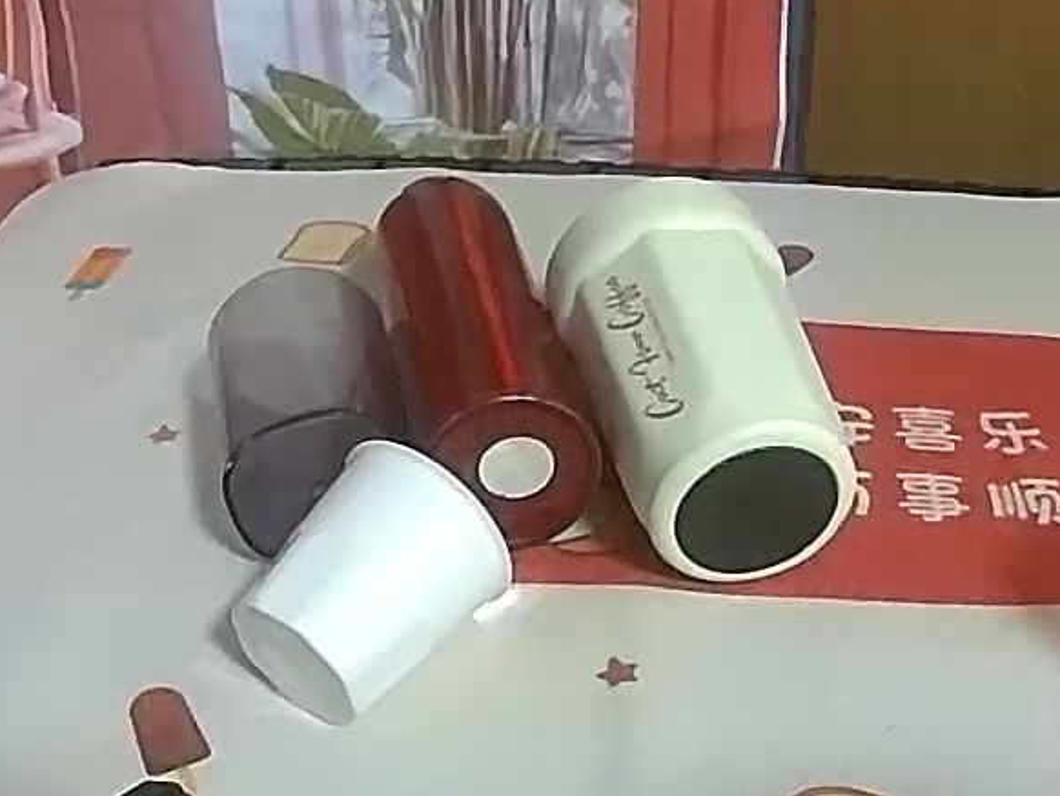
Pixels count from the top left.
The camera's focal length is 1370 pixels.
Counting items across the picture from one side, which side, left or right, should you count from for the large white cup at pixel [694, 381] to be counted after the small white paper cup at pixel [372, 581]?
left
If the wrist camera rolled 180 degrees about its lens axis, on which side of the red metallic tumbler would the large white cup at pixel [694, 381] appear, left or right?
left
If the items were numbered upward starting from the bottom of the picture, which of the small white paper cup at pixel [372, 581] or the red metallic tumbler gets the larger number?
the red metallic tumbler
